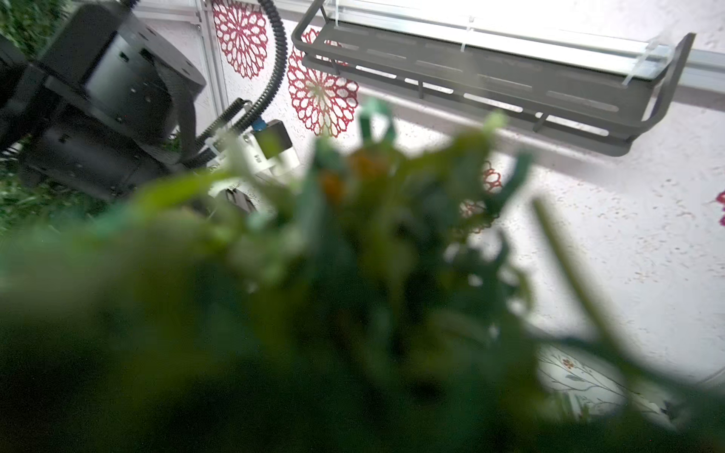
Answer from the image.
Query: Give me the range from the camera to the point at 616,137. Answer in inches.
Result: Looks like 10.8 inches.
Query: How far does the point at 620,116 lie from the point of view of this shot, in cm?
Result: I'd estimate 27.7 centimetres.
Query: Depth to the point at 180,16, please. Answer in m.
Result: About 0.619 metres from the camera.
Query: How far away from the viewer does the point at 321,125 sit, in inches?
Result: About 24.6 inches.
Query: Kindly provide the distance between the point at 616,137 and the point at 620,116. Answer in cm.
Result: They're about 2.4 centimetres apart.
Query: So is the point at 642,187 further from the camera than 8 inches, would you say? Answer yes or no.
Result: Yes.
